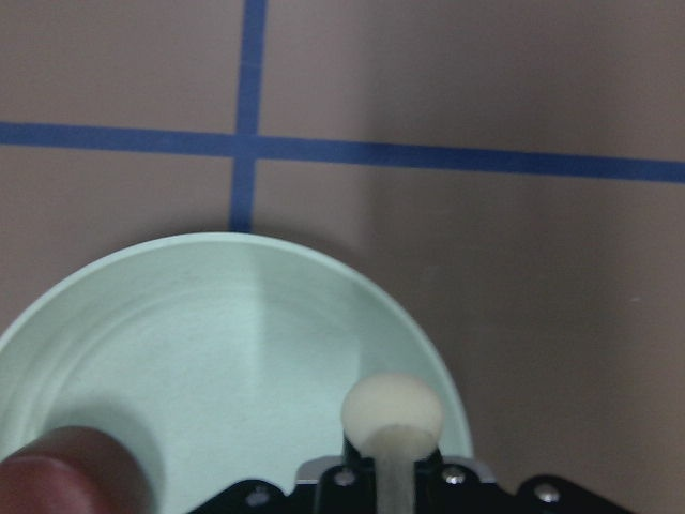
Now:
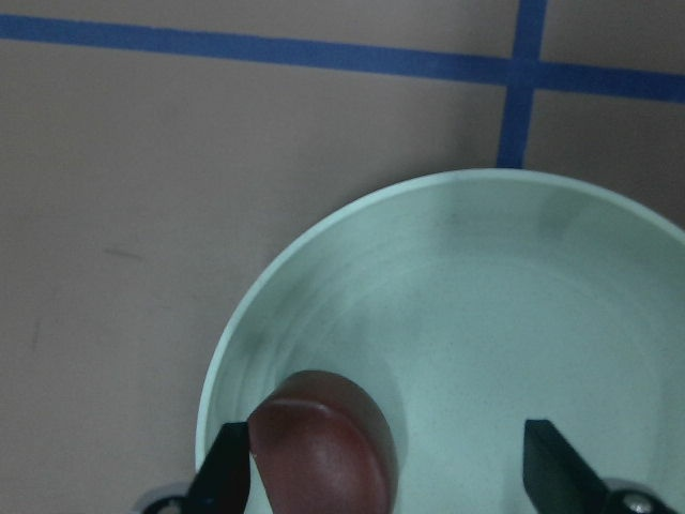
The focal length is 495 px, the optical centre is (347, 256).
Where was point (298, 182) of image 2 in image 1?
[49, 251]
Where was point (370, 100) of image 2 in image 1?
[113, 173]
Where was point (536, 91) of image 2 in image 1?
[257, 160]
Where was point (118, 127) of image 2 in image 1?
out of view
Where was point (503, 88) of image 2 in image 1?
[230, 159]
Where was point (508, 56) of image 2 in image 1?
[232, 132]
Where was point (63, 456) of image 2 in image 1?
out of view
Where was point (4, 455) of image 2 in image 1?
out of view
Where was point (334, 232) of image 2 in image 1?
[67, 297]
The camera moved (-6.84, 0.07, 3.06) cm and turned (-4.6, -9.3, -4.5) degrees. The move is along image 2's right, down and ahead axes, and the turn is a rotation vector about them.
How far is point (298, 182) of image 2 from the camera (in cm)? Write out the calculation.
Same point in image 1: (49, 251)
Lens distortion: small
Corrected for the turn = (49, 251) rotated by (4.6, 9.3, 4.5) degrees = (151, 194)
Disparity in x = 151 - 298 = -147 px
Pixels from centre = 151 - 347 = -196 px
Depth = (focal length · move right - pixels from centre · move ahead) / disparity = (495 · (-6.84) - (-196) · 3.06) / (-147) = (-3385.8 - (-599.76)) / (-147) = -2786.04 / (-147) = 19.0 cm
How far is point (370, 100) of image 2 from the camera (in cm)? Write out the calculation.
Same point in image 1: (113, 173)
Lens distortion: small
Corrected for the turn = (113, 173) rotated by (4.6, 9.3, 4.5) degrees = (210, 123)
Disparity in x = 210 - 370 = -160 px
Pixels from centre = 210 - 347 = -137 px
Depth = (focal length · move right - pixels from centre · move ahead) / disparity = (495 · (-6.84) - (-137) · 3.06) / (-160) = (-3385.8 - (-419.22)) / (-160) = -2966.58 / (-160) = 18.5 cm
